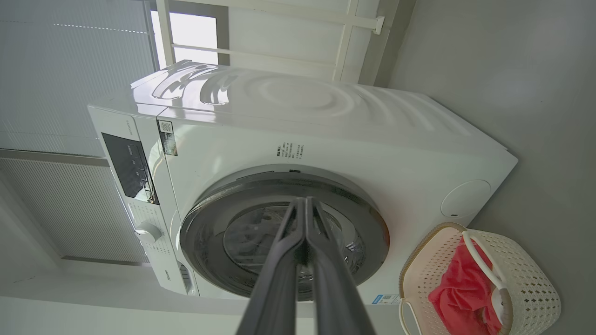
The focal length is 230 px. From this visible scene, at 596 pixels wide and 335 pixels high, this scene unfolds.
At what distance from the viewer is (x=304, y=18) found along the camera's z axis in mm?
1003

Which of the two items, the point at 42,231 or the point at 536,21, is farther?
the point at 42,231

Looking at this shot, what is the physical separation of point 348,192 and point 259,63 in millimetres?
931

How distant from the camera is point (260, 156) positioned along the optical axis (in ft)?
1.335

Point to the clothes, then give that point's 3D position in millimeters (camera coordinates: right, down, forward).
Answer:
[460, 288], at (291, 215, 387)

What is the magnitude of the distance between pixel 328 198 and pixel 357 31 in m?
0.930

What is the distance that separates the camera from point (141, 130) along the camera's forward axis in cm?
39.1

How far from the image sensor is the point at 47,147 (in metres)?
1.407

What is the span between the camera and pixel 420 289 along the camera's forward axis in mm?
557

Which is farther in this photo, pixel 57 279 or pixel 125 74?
pixel 57 279

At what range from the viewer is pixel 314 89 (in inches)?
23.63

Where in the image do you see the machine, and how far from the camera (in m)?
(325, 139), 0.389 m

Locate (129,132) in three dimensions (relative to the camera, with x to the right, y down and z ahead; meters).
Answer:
(-0.293, -0.060, 0.399)

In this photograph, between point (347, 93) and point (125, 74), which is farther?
point (125, 74)

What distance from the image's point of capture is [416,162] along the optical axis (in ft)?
1.366

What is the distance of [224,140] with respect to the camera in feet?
1.281

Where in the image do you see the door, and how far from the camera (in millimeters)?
(254, 234), 555 millimeters

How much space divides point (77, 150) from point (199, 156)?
1.599 metres

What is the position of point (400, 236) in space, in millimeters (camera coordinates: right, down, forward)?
(250, 167, 536)

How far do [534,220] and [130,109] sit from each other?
2.459ft
